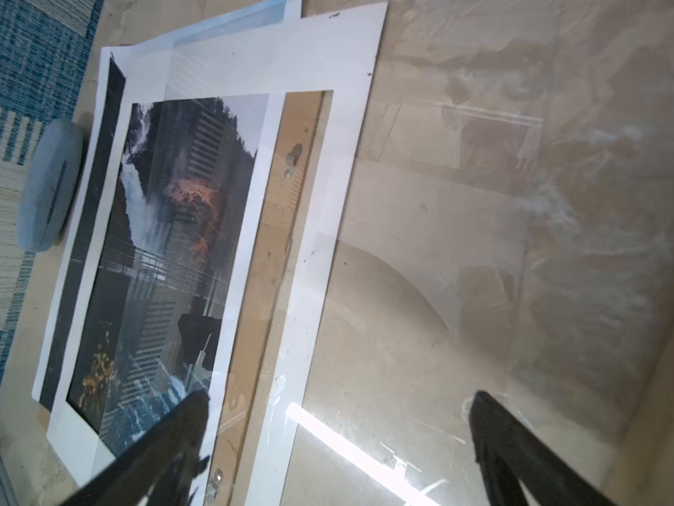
range to the surface at (x=57, y=240):
38 cm
the surface at (x=427, y=438) vs the surface at (x=68, y=61) farther:
the surface at (x=68, y=61)
the surface at (x=159, y=413) observed depth:
23 cm
